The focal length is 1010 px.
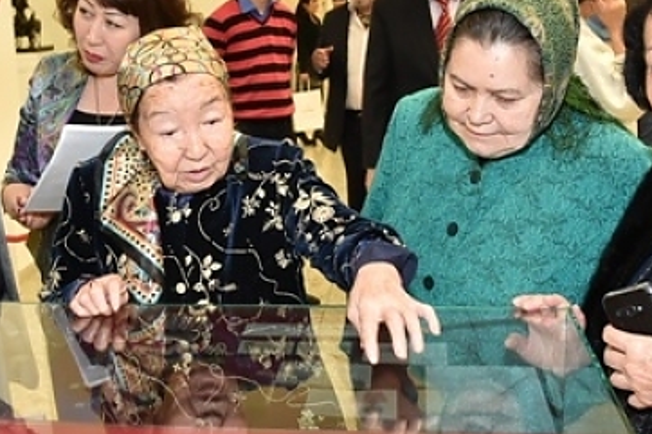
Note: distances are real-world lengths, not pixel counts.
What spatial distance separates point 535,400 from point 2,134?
4.29 metres

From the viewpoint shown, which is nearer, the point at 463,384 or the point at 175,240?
the point at 463,384

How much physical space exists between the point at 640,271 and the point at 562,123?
1.23ft

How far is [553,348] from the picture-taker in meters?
1.56

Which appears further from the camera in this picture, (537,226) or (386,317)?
(537,226)

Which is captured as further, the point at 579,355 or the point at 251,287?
the point at 251,287

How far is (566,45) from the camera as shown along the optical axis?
1.78 meters

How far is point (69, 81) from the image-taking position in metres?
2.75

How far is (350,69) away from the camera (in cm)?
626

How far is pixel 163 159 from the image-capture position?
5.71 feet

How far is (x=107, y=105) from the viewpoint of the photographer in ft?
8.86

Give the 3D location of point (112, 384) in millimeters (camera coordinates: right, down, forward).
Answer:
(-332, 260, 1554)

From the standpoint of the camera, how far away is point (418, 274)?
1980 mm

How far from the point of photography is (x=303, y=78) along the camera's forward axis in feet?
33.4

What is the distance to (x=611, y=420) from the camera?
1267 mm

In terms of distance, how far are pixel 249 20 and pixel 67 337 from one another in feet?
14.2

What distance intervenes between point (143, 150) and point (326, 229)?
37 cm

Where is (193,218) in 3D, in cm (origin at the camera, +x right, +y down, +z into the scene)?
(-24, 0, 180)

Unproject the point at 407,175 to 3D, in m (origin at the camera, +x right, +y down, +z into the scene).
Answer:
(0.16, -0.08, 2.03)

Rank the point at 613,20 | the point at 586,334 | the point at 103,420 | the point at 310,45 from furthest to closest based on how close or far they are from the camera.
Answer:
the point at 310,45
the point at 613,20
the point at 586,334
the point at 103,420

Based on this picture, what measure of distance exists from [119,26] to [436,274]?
1128mm

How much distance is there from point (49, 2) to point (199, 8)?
50.2 inches

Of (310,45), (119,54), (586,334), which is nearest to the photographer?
(586,334)
